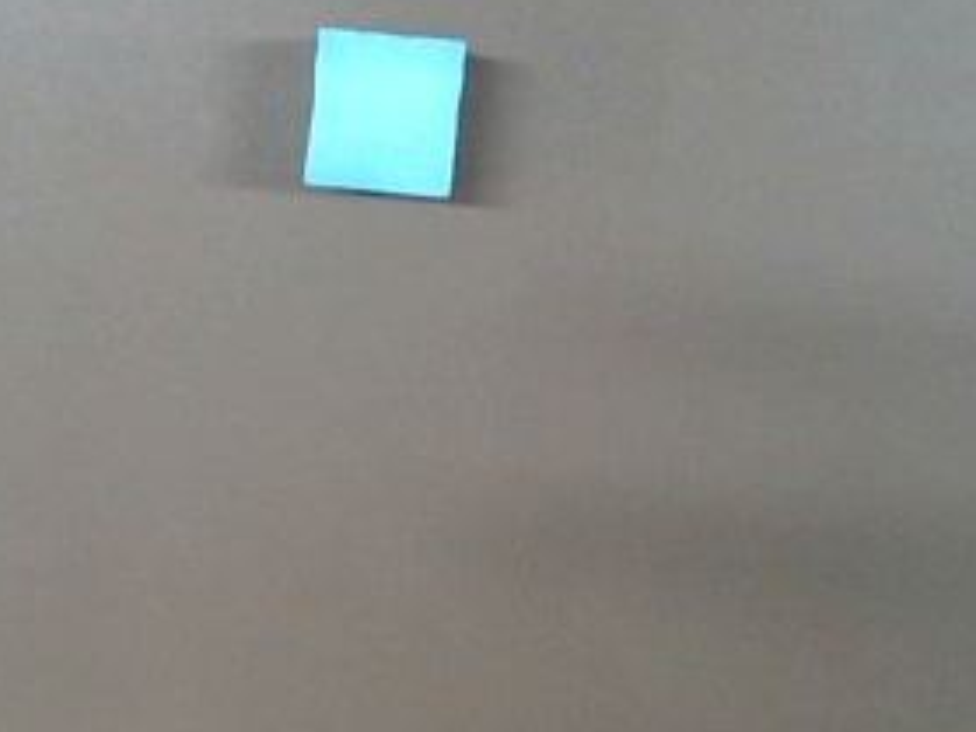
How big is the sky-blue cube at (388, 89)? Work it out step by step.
Physical size ≈ 6.0 cm
Endpoints: (379, 190), (393, 36)
Size in pixels = sqrt((393 - 379)^2 + (190 - 36)^2) = 155 px
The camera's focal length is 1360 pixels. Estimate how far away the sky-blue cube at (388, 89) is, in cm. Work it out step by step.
Distance = focal length * physical size / size in pixels = 1360 * 6.0 / 155 = 52.6 cm
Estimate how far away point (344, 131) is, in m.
0.54
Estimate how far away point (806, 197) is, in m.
0.60
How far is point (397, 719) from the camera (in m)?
0.65
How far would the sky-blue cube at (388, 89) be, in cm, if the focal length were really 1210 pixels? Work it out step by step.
Distance = focal length * physical size / size in pixels = 1210 * 6.0 / 155 = 46.8 cm
